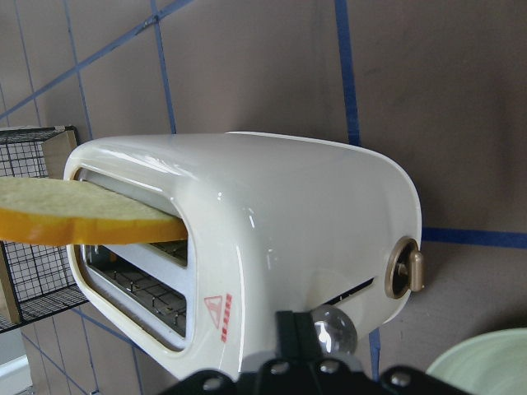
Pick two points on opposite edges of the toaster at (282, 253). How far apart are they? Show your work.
Real size ≈ 25.1 cm
Opposite edges: (69, 261), (418, 248)
Apparent size = √((418 - 69)² + (261 - 248)²) = 349 px
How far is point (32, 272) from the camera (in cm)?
78.6
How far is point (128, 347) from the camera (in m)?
0.694
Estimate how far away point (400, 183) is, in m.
0.242
